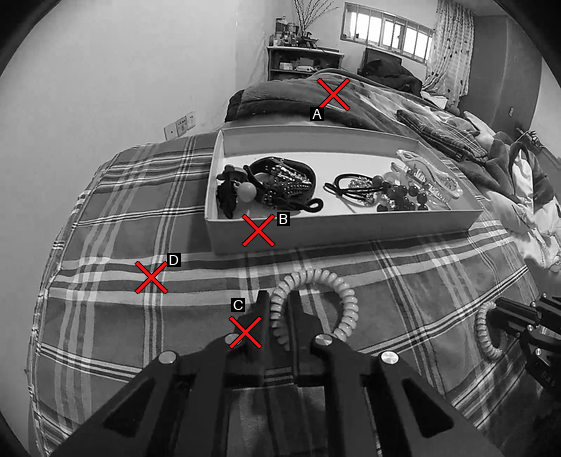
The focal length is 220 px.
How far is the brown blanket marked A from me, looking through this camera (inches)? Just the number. 16.0
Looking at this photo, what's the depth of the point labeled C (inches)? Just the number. 3.4
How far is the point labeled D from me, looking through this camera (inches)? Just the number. 5.1
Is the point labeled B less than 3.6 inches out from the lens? no
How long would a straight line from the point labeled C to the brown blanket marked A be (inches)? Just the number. 20.4
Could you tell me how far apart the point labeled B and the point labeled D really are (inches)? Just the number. 3.2
